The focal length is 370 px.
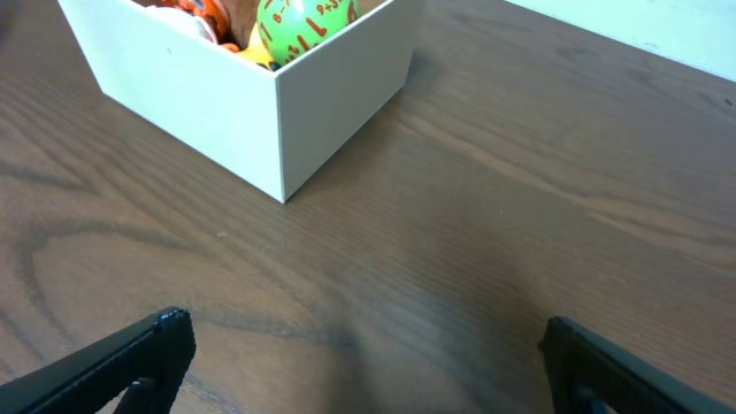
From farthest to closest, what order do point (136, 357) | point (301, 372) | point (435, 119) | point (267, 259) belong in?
point (435, 119), point (267, 259), point (301, 372), point (136, 357)

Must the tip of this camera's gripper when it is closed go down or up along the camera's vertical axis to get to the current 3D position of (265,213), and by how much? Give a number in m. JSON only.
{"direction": "up", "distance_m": 0.030}

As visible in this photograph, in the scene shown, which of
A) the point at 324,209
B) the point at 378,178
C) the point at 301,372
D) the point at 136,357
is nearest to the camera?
the point at 136,357

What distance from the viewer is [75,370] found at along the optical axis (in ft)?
0.213

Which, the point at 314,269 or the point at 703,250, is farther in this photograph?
the point at 703,250

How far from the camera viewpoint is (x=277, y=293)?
21.8 cm

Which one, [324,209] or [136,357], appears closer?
[136,357]

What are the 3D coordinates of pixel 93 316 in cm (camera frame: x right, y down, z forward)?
(-14.4, 5.9, 19.6)

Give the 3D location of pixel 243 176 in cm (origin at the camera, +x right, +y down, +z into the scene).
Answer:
(-8.5, -2.0, 26.2)

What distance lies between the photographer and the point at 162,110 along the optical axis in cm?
26.3

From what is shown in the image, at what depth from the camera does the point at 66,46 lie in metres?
0.328

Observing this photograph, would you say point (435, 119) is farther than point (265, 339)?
Yes

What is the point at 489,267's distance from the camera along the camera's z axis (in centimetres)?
25.0

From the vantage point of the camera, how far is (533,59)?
43.1 cm

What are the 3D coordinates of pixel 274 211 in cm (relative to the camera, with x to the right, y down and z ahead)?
(-6.1, 0.4, 25.3)

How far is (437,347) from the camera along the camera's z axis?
0.212 meters

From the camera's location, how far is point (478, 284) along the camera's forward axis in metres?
0.241

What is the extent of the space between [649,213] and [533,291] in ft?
0.478

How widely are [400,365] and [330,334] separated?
42 millimetres

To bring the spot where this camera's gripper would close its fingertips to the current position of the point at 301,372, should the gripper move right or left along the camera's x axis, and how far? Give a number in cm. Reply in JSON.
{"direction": "left", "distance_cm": 3.3}

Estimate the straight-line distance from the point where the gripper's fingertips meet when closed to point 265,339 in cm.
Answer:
12.5

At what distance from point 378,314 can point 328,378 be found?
0.150ft

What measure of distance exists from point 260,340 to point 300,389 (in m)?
0.033

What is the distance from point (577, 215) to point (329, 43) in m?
0.227

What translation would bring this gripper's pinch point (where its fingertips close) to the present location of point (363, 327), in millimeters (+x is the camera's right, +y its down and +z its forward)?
(0, 35, 119)

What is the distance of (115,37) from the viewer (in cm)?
23.1

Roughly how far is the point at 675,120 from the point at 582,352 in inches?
17.36
